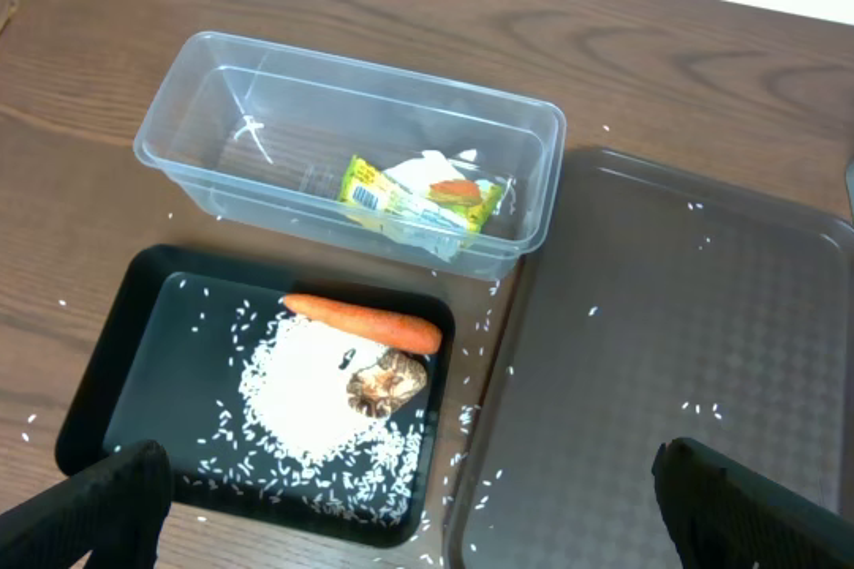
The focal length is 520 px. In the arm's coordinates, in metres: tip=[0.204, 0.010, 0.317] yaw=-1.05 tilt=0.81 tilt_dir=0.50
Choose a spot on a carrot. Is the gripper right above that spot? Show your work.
Carrot: pixel (392, 329)
Spot straight below the gripper: (402, 472)
Error right in the picture ≈ -0.009 m
Error up in the picture ≈ 0.108 m
Picture right, in the arm's axes = (cos(yaw), sin(yaw)) = (cos(-1.05), sin(-1.05)) = (0.498, -0.867)
Picture up, in the arm's axes = (-sin(yaw), cos(yaw)) = (0.867, 0.498)
Move = error right · picture right + error up · picture up = -0.009 · (0.498, -0.867) + 0.108 · (0.867, 0.498) = (0.089, 0.062) m
Target = tip + move = (0.204, 0.010) + (0.089, 0.062) = (0.293, 0.072) m
Length of the move = √(0.089² + 0.062²) = 0.108 m
Lined up (within 0.02 m)? 0.108 ≥ 0.02, so no
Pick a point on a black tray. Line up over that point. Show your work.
Black tray: pixel (147, 400)
Spot straight below the gripper: (402, 472)
Error right in the picture ≈ -0.208 m
Error up in the picture ≈ 0.051 m
Picture right, in the arm's axes = (cos(yaw), sin(yaw)) = (cos(-1.05), sin(-1.05)) = (0.498, -0.867)
Picture up, in the arm's axes = (-sin(yaw), cos(yaw)) = (0.867, 0.498)
Move = error right · picture right + error up · picture up = -0.208 · (0.498, -0.867) + 0.051 · (0.867, 0.498) = (-0.059, 0.206) m
Target = tip + move = (0.204, 0.010) + (-0.059, 0.206) = (0.145, 0.216) m
Length of the move = √((-0.059)² + 0.206²) = 0.214 m
Lined up before moving (within 0.02 m)? 0.214 ≥ 0.02, so no
